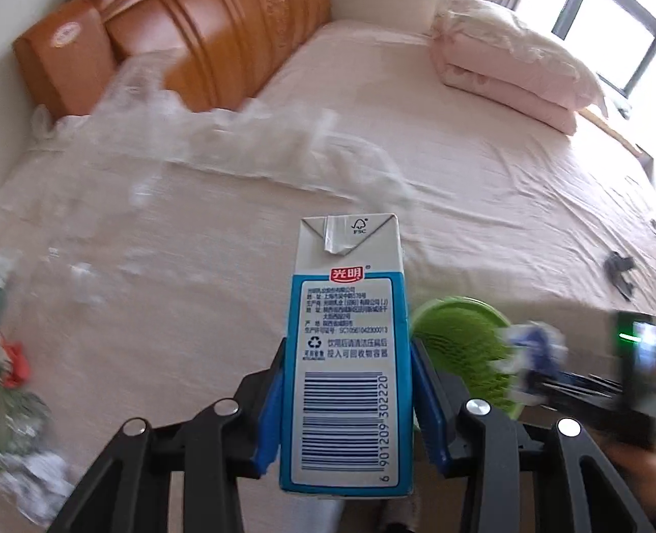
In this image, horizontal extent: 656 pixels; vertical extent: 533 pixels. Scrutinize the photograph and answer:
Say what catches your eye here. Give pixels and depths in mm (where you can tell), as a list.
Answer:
- bin [463, 346]: 652 mm
- lace-covered table [152, 275]
- wooden headboard [214, 30]: 538 mm
- pink sheet [483, 173]: 760 mm

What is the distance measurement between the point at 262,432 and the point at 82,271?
0.25m

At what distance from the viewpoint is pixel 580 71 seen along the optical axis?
0.71 meters

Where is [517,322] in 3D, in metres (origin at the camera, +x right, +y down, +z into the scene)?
(0.409, 0.120, 0.583)

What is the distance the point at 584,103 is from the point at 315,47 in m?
1.12

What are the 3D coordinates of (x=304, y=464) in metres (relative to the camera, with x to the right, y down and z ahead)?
(-0.008, 0.058, 0.079)

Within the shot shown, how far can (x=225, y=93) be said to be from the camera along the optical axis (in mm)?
676

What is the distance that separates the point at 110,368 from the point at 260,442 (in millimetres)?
185

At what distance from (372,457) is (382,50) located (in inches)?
56.05

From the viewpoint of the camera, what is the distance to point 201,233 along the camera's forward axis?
238 mm

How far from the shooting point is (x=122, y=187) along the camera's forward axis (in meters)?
0.25

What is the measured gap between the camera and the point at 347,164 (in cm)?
27.2

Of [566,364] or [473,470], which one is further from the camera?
[566,364]

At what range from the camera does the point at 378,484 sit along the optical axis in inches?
2.85

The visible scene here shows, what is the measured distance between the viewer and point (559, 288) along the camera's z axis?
582 mm

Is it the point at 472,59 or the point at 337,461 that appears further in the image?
the point at 472,59

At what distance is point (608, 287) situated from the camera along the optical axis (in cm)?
60.2

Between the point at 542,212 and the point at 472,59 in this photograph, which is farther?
the point at 472,59
